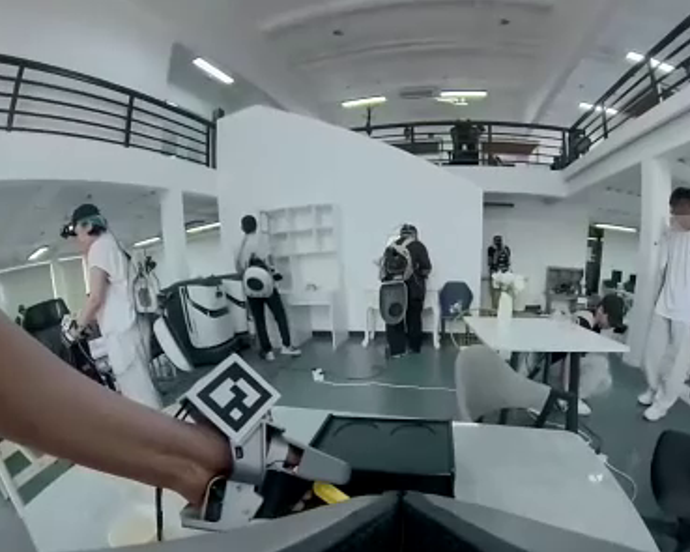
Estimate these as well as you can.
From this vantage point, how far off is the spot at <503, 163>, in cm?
483.5 cm
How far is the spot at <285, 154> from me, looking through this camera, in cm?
413.1 cm
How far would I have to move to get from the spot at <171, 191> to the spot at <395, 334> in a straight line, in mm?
3522 mm
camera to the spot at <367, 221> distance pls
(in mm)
3854 mm
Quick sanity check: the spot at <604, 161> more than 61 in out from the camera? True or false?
true
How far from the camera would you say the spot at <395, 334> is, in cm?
321.2 cm
